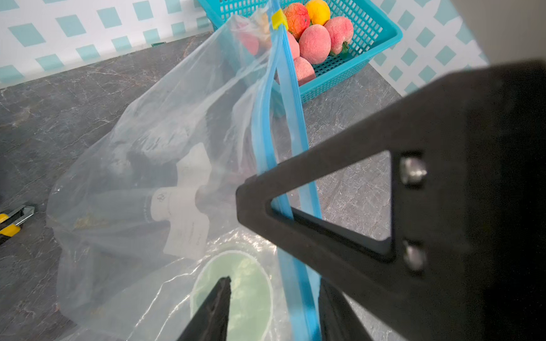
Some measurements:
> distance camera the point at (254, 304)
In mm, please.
279 millimetres
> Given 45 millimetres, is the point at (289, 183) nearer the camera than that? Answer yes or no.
No
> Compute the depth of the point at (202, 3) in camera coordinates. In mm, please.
349 millimetres
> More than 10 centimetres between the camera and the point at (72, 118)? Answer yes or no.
Yes
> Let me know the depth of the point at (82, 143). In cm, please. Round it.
32 centimetres
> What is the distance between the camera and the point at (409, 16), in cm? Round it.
50 centimetres
